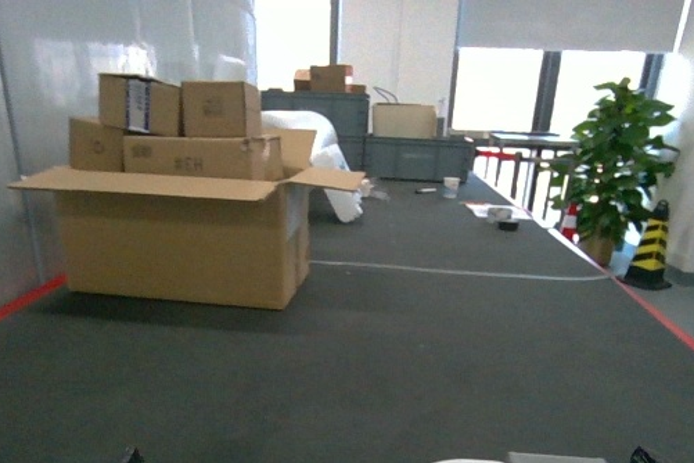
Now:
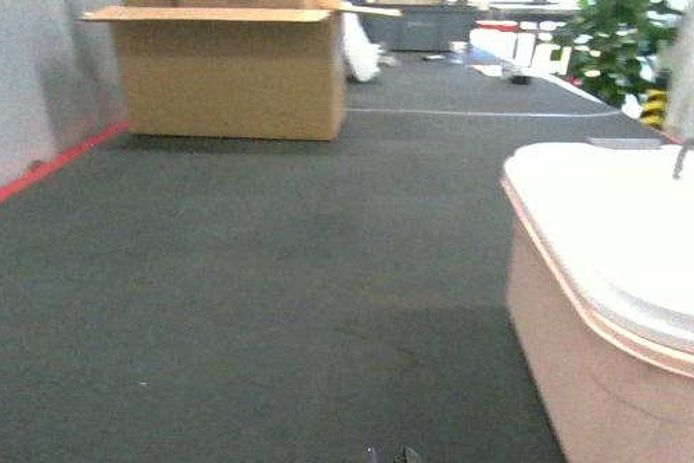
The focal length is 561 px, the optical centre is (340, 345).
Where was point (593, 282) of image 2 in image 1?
out of view
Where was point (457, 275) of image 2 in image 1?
out of view
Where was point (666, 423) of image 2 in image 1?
out of view
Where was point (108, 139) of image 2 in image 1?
[43, 296]
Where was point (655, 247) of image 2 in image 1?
out of view
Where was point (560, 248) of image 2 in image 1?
out of view
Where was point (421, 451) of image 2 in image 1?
out of view
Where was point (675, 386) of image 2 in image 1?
out of view
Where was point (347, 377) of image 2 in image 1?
out of view
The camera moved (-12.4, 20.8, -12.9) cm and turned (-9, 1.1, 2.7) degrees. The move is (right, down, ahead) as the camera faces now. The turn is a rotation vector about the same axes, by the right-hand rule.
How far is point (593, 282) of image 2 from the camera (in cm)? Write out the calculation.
In image 1: out of view, so can't triangulate
Depth ≈ 31.2 cm
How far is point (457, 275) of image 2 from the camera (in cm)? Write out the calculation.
In image 1: out of view, so can't triangulate
Depth ≈ 66.1 cm
